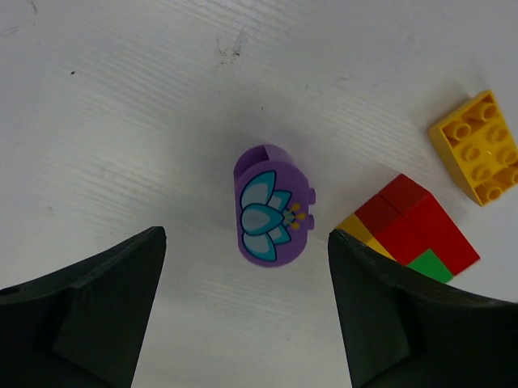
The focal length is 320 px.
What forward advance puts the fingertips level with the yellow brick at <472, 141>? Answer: around 52 millimetres
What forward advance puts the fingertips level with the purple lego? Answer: around 21 millimetres
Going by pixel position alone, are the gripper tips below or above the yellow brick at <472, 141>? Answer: below
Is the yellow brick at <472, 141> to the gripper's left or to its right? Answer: right
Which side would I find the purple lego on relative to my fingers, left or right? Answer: right
